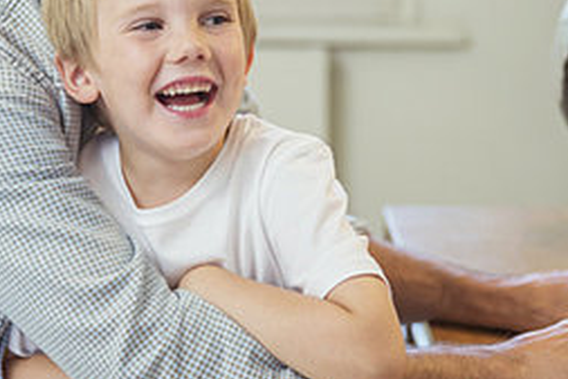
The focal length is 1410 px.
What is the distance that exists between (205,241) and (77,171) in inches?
5.2

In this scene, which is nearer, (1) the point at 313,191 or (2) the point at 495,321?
(1) the point at 313,191

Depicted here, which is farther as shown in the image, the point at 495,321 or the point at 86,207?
the point at 495,321

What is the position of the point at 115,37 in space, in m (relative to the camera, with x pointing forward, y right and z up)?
(1.24, -0.15, 0.14)

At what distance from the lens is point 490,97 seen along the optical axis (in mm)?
3495

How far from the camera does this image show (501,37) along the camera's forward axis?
3.46 metres

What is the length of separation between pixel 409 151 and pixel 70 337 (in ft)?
7.91

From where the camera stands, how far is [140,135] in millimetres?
1274

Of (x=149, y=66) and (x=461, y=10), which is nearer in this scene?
(x=149, y=66)

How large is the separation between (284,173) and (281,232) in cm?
5

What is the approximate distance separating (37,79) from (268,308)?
12.3 inches

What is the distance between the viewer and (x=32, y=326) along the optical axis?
3.93ft

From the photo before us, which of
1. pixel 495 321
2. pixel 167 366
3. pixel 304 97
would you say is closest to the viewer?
pixel 167 366

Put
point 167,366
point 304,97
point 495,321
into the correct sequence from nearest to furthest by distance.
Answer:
point 167,366, point 495,321, point 304,97

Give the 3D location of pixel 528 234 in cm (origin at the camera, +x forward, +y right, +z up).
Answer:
(203, 35, -6)

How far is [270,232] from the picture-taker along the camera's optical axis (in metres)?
1.28

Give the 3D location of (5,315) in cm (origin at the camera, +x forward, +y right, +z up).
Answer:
(124, -24, -11)

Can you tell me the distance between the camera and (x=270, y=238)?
1.28m

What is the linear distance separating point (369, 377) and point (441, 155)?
2.38 meters

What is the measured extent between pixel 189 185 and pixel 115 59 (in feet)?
0.47

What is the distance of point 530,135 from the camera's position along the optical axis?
3511mm

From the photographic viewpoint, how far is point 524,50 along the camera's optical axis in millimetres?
3473

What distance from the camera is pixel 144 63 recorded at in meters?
1.24
